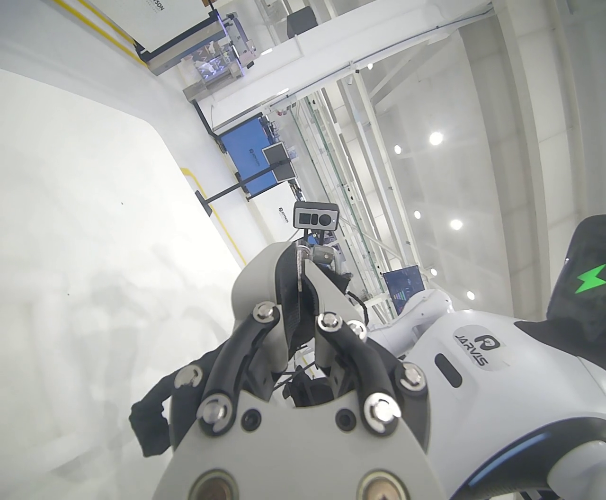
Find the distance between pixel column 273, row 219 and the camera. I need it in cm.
Estimated at 437.7 centimeters.
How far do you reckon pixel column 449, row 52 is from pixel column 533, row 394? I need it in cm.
Roughly 468.6 centimeters in a straight line.
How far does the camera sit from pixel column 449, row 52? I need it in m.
About 3.068 meters.
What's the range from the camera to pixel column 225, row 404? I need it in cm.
It's roughly 6.1 centimeters from the lens.
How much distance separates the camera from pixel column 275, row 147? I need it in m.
Pixel column 275, row 147 sits about 2.322 meters away.
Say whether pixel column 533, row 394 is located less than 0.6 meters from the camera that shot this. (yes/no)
yes
